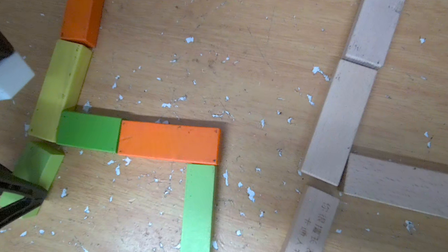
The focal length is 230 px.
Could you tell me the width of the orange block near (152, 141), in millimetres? 28 mm
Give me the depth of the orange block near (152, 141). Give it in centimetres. 19.7 cm
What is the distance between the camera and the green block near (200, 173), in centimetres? 19.0 cm
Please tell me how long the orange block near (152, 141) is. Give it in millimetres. 89 mm
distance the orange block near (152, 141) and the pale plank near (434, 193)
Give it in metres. 0.217 m
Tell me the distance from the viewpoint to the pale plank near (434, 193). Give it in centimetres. 16.3 cm
